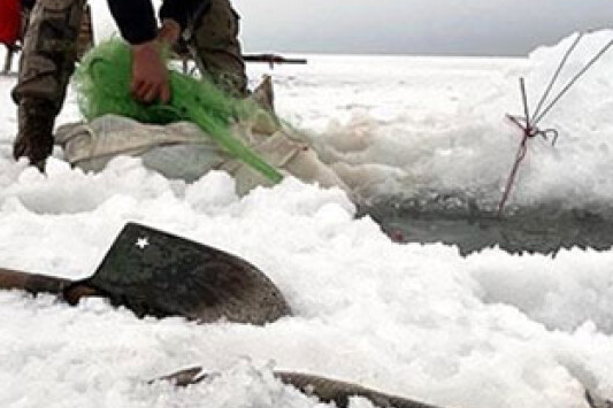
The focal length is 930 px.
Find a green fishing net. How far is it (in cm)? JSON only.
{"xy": [183, 105], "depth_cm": 267.5}
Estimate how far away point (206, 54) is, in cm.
322.3
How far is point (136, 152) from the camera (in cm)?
255.6
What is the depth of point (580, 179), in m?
3.01
